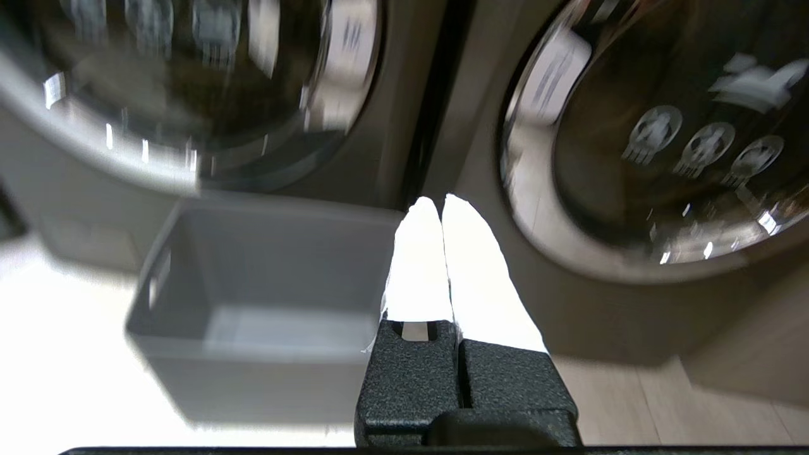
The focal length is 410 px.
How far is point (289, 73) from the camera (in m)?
0.529
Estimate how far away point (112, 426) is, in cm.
66.1
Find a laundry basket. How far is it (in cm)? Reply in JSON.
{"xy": [252, 303], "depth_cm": 83.2}
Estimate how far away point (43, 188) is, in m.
0.673
